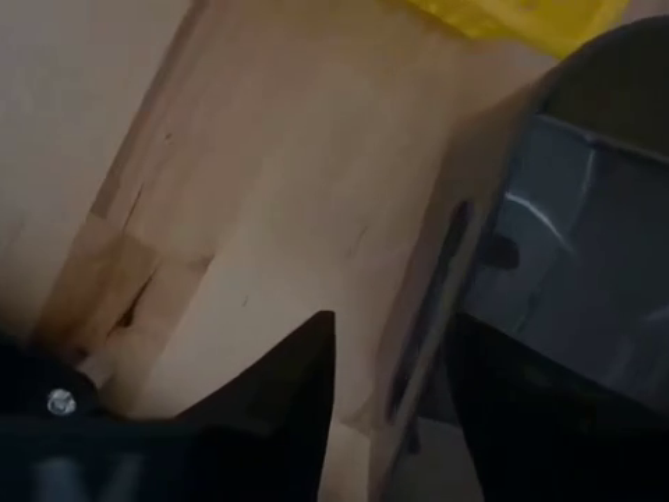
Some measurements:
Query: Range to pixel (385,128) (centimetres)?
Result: I'd estimate 16.8 cm.
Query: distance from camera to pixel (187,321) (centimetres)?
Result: Roughly 18.3 cm from the viewpoint.
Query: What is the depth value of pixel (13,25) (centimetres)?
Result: Estimated at 15.7 cm.
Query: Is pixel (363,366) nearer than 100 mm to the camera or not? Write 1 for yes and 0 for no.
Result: 0
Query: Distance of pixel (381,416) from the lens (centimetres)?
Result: Approximately 18.7 cm.
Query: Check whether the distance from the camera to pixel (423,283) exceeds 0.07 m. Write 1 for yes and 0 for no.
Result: 1
